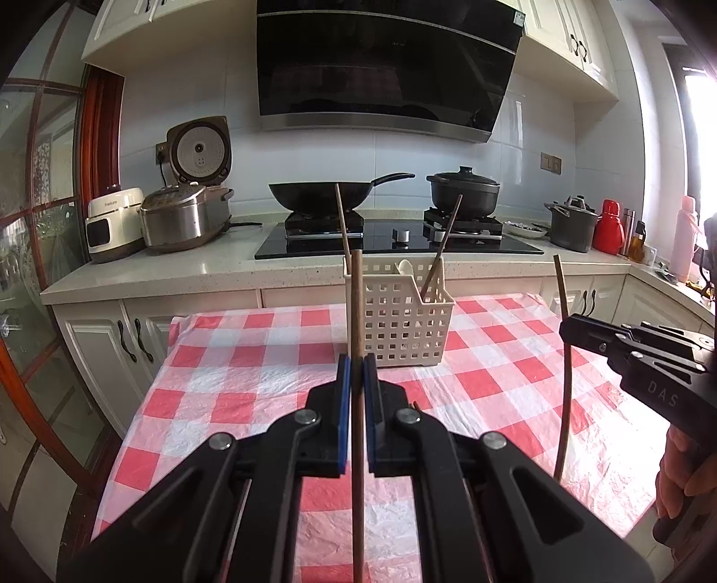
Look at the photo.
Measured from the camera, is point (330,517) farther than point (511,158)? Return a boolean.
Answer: False
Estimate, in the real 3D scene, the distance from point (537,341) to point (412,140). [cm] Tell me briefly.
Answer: 91.7 cm
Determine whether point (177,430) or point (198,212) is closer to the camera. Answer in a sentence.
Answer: Point (177,430) is the nearer one.
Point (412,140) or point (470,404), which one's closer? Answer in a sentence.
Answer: Point (470,404) is nearer the lens.
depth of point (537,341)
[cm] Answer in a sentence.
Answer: The camera is 44.5 cm from point (537,341).
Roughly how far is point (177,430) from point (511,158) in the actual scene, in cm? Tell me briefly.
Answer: Around 151.8 cm.
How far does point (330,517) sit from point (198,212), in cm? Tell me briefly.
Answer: Roughly 77.3 cm.
